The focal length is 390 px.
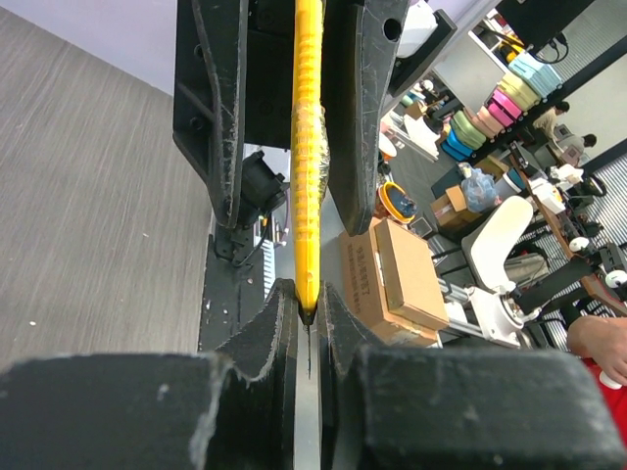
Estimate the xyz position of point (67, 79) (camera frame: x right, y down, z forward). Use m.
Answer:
(-0.409, -0.260, 0.629)

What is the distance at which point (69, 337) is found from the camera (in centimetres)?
43.0

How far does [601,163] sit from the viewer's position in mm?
3883

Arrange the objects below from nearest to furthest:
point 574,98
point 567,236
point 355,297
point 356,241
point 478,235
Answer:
point 355,297 → point 356,241 → point 478,235 → point 567,236 → point 574,98

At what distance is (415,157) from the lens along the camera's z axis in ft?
13.53

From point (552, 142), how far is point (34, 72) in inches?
207.88

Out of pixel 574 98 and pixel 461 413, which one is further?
pixel 574 98

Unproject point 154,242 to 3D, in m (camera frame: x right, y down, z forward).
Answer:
(-0.237, 0.008, 0.567)

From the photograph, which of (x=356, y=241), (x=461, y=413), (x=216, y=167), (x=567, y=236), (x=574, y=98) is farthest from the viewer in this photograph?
(x=574, y=98)

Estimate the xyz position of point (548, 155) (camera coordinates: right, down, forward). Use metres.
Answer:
(2.849, -0.999, 4.645)

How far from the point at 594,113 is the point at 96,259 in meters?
5.37

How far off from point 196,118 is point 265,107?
3.5 centimetres

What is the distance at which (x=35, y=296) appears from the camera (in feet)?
1.42

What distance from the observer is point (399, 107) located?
154.6cm

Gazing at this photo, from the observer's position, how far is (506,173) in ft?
12.61

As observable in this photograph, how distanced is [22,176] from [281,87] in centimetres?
48.5

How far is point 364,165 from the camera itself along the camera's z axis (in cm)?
12.9

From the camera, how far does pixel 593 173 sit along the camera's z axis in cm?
391.3

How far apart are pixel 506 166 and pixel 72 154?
182.80 inches

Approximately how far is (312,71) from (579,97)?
564.6 cm

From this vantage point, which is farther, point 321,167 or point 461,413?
point 321,167

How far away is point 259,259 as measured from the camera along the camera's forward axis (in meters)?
0.68

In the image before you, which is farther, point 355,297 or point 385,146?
point 385,146
